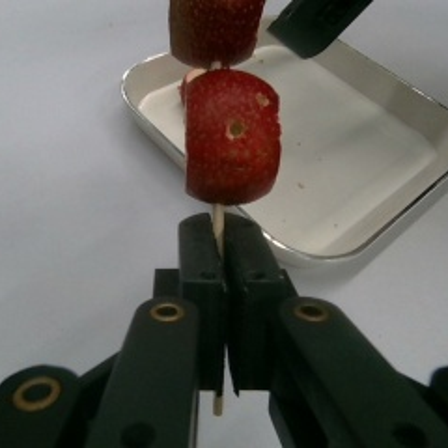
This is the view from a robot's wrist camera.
What's the end-to-end length of the red fruit located at (232, 126)? Measure in inches. Number only.
Answer:
1.1
Estimate the camera's range to the red fruit located at (232, 126). Measure in inches. Number only.
Answer:
3.3
What does the red fruit located at (232, 126) measure across? Measure in inches. Number only.
Answer:
0.8
